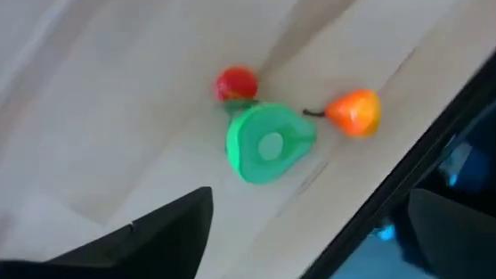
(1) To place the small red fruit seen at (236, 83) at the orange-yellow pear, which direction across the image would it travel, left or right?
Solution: Right.
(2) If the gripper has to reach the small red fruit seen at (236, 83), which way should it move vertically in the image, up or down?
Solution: Up.
